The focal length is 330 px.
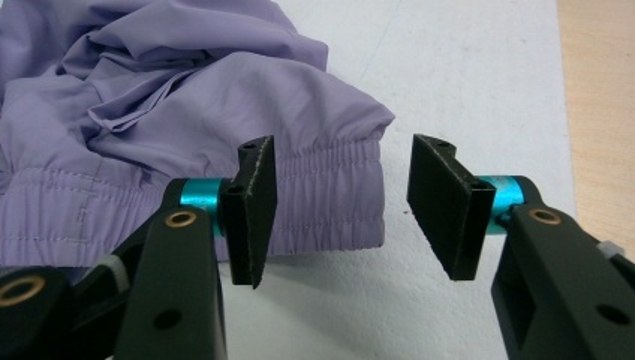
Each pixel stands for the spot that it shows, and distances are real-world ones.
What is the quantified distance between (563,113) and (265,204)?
0.630 feet

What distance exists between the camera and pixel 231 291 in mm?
133

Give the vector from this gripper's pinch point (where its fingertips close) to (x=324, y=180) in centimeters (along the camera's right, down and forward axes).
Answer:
(-0.6, -0.6, 1.4)

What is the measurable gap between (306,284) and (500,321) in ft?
0.25

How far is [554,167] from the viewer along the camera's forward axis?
0.540 feet

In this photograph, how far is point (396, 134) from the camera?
0.606 feet

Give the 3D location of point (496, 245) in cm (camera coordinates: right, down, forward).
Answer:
(7.6, 2.8, 13.7)

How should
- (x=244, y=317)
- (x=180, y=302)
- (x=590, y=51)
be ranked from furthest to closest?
1. (x=590, y=51)
2. (x=244, y=317)
3. (x=180, y=302)

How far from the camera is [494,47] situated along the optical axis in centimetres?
23.6

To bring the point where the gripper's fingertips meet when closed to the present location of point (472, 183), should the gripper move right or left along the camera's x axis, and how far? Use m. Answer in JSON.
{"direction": "right", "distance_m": 0.028}

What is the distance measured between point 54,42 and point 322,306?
0.805ft

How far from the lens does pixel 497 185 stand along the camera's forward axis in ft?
0.28

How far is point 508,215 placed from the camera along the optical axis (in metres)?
0.08

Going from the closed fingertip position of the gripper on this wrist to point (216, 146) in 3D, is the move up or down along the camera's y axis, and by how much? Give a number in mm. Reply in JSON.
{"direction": "up", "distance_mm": 23}

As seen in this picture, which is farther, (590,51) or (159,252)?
(590,51)

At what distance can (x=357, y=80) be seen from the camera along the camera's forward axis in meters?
0.22

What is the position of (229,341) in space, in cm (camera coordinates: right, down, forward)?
(-3.3, 6.1, 12.1)

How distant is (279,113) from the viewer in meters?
0.14

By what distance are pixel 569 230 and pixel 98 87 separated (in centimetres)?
23.5

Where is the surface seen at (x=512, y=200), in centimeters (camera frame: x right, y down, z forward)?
(4.9, 0.5, 8.1)

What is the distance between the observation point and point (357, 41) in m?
0.25

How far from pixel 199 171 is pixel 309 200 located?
0.07 metres

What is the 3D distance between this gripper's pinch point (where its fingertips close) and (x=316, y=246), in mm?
28

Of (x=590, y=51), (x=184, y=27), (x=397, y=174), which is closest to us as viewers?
(x=397, y=174)

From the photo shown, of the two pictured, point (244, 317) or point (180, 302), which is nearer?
point (180, 302)

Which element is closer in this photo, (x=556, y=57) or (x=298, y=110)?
(x=298, y=110)

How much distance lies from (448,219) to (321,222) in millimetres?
52
